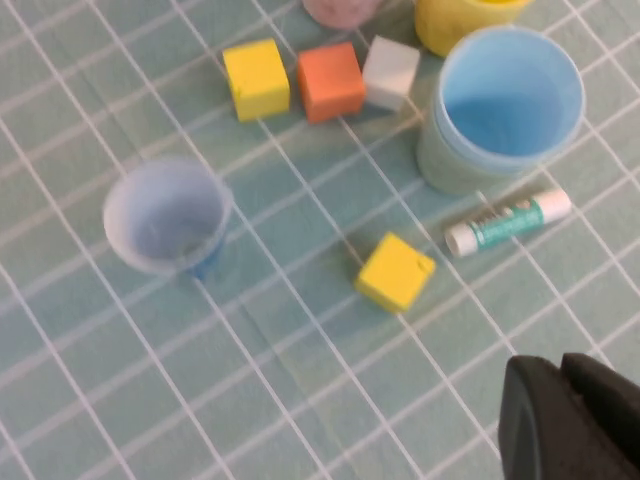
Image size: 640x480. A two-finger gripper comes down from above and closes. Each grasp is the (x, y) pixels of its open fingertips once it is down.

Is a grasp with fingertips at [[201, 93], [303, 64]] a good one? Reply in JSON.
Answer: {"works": false, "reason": "blocked"}

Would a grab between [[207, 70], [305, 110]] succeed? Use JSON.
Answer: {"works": false, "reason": "blocked"}

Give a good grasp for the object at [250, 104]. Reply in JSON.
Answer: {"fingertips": [[239, 42], [275, 139]]}

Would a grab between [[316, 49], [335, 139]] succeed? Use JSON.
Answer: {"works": true}

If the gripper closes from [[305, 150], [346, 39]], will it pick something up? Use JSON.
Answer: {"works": true}

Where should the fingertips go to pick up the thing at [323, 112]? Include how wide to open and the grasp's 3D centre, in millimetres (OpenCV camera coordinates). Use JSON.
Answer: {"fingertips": [[312, 46], [346, 142]], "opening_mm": 74, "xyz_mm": [5, -105, 417]}

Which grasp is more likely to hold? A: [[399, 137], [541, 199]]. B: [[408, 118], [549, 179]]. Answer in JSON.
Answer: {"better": "B", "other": "slips"}

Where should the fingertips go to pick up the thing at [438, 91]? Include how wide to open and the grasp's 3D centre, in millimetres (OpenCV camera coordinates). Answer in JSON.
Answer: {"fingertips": [[434, 63], [562, 160]], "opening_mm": 90, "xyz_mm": [99, -77, 345]}

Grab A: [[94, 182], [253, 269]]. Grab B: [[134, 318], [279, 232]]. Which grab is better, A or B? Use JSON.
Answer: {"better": "A", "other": "slips"}

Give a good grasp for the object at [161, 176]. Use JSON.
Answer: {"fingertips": [[102, 266], [244, 181]]}

